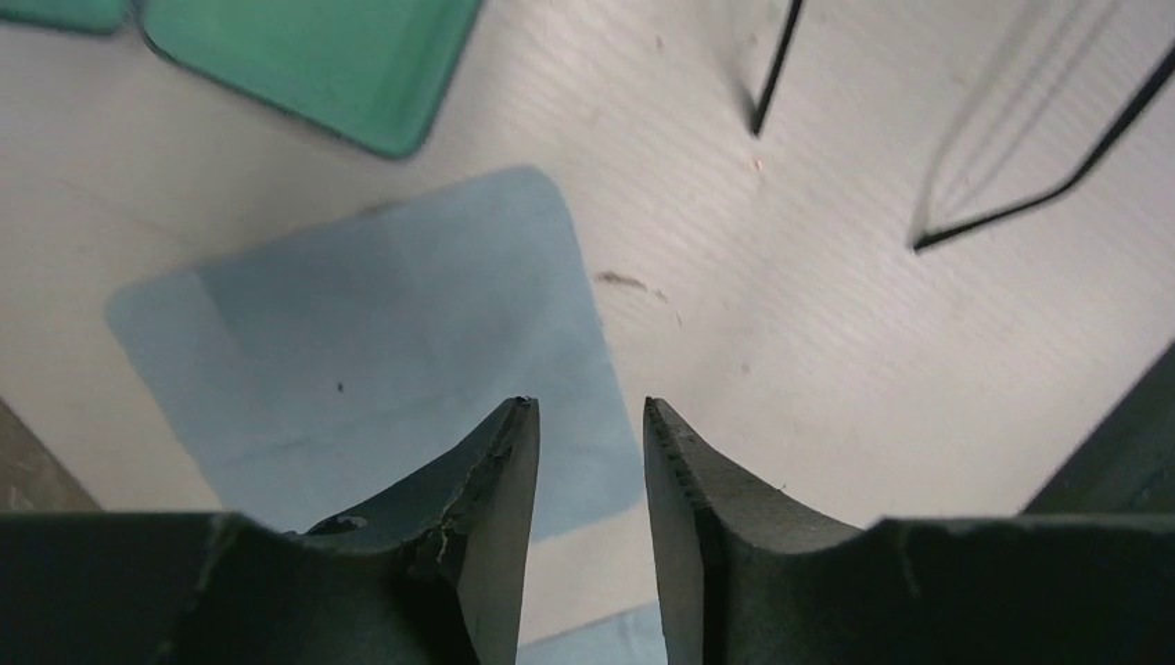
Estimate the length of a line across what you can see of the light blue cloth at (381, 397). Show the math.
True size ≈ 13.8 cm
Opposite edges: (193, 455), (601, 331)
Size in pixels = sqrt((601 - 193)^2 + (455 - 331)^2) = 426 px
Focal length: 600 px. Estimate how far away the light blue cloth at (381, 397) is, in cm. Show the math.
Distance = focal length * true size / size in pixels = 600 * 13.8 / 426 = 19.4 cm
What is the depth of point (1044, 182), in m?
0.21
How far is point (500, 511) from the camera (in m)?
0.09
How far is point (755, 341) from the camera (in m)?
0.21
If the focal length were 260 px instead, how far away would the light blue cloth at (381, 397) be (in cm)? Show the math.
Distance = focal length * true size / size in pixels = 260 * 13.8 / 426 = 8.4 cm
